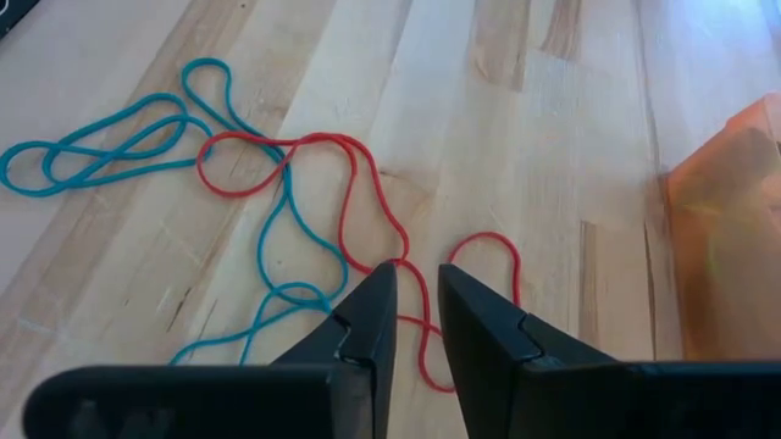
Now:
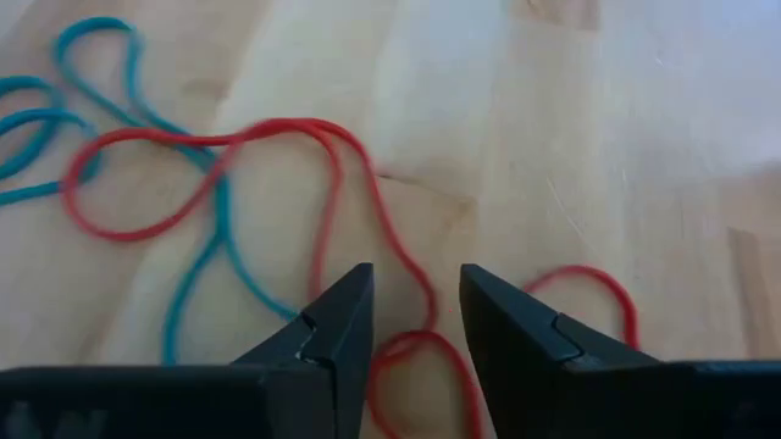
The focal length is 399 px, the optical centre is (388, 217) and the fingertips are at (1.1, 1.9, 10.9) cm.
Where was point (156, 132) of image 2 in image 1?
[247, 134]
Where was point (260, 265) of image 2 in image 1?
[310, 218]
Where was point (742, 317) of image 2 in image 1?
[580, 269]
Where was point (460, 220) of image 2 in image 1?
[425, 202]
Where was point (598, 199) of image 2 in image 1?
[507, 196]
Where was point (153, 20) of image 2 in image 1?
[239, 60]
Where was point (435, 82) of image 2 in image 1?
[415, 115]
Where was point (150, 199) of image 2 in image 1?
[244, 174]
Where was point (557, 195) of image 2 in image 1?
[483, 192]
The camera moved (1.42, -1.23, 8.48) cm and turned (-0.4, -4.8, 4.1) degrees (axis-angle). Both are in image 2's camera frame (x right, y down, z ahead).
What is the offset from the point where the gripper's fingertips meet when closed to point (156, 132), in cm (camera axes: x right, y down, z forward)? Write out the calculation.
Match in image 1: (247, 134)
Lens distortion: small
Corrected for the turn = (247, 134) rotated by (0.4, 4.8, -4.1) degrees = (278, 142)
Parallax in x = 278 - 156 = 122 px
Pixels from centre = 278 - 388 = -110 px
Depth = (focal length · move right - pixels from centre · move ahead) / parallax = (399 · 1.42 - (-110) · 8.48) / 122 = (566.58 - (-932.8)) / 122 = 1499.38 / 122 = 12.3 cm
Right of the camera = (x - centre x) · depth / focal length = (156 - 388) · 12.3 / 399 = -7.2 cm
Down from the camera = (y - centre y) · depth / focal length = (132 - 217) · 12.3 / 399 = -2.6 cm
Offset = (right, down, depth) - fingertips = (-7.2, -2.6, 12.3) - (1.1, 1.9, 10.9) = (-8.3, -4.5, 1.4) cm
Between the fingers? no
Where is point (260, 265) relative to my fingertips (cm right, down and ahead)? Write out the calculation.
Match in image 1: (310, 218)
Lens distortion: small
Corrected for the turn = (310, 218) rotated by (0.4, 4.8, -4.1) degrees = (344, 220)
Parallax in x = 344 - 260 = 84 px
Pixels from centre = 344 - 388 = -44 px
Depth = (focal length · move right - pixels from centre · move ahead) / parallax = (399 · 1.42 - (-44) · 8.48) / 84 = (566.58 - (-373.12)) / 84 = 939.7 / 84 = 11.2 cm
Right of the camera = (x - centre x) · depth / focal length = (260 - 388) · 11.2 / 399 = -3.6 cm
Down from the camera = (y - centre y) · depth / focal length = (265 - 217) · 11.2 / 399 = 1.3 cm
Offset = (right, down, depth) - fingertips = (-3.6, 1.3, 11.2) - (1.1, 1.9, 10.9) = (-4.7, -0.6, 0.3) cm
Between the fingers? maybe
